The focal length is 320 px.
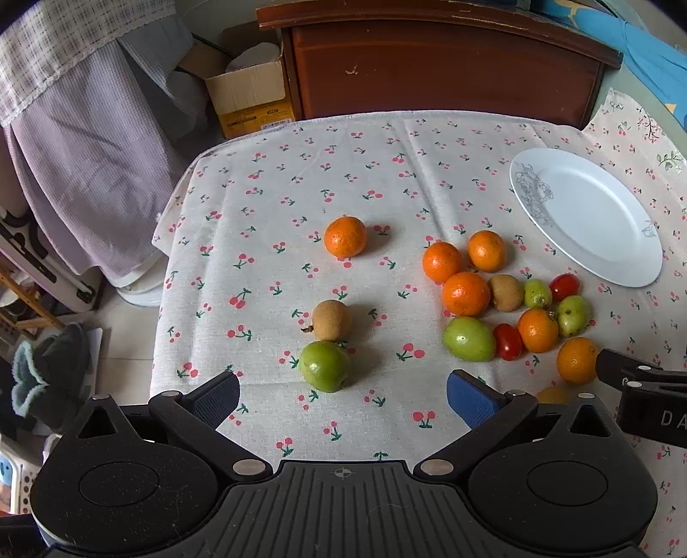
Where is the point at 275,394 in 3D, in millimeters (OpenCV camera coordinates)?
(-43, 62, 193)

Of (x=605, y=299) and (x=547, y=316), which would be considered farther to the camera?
(x=605, y=299)

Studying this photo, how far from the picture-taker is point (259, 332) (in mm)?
217

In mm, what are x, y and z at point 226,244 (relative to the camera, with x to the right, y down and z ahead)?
(-102, -45, 262)

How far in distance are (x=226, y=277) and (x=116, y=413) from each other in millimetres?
181

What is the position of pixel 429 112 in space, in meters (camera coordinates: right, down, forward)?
(0.109, -0.237, 0.355)

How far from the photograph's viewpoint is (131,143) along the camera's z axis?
0.363 metres

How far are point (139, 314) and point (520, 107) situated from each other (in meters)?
0.832

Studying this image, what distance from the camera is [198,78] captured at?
389 millimetres

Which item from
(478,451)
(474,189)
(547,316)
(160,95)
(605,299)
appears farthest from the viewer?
(160,95)

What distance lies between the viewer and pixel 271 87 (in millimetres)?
414

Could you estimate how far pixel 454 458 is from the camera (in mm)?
64

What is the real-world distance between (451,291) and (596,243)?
0.611ft

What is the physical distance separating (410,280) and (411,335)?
45 millimetres

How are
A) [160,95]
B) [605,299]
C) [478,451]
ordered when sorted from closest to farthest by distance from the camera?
[478,451], [605,299], [160,95]

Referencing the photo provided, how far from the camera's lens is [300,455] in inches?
6.78

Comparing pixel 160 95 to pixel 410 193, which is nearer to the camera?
pixel 410 193

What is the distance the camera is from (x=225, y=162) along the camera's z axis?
33.4 centimetres

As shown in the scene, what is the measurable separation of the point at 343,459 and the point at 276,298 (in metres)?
0.123

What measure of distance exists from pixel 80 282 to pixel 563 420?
87.6cm

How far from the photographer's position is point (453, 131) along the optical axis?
1.119 ft

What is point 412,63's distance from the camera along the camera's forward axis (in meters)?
0.298

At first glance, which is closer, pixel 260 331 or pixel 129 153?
pixel 260 331
